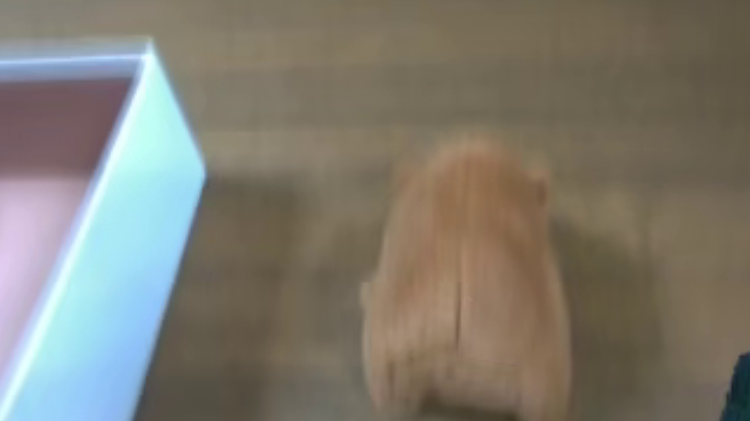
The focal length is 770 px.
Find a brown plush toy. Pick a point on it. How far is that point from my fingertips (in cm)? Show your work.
Where the fingertips would meet: at (362, 381), depth ≈ 9.5 cm
Brown plush toy: at (461, 292), depth ≈ 26.9 cm
Ahead = object depth − fingertip depth = 26.9 − 9.5 = 17.4 cm
Right of the fingertips ≈ 3.4 cm
Down from the fingertips ≈ 3.3 cm
Total distance = √(ahead² + right² + down²) = √(17.4² + 3.4² + 3.3²) = 18.0 cm
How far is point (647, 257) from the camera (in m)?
0.35
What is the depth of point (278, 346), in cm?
34.5
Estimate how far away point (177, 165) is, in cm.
38.5
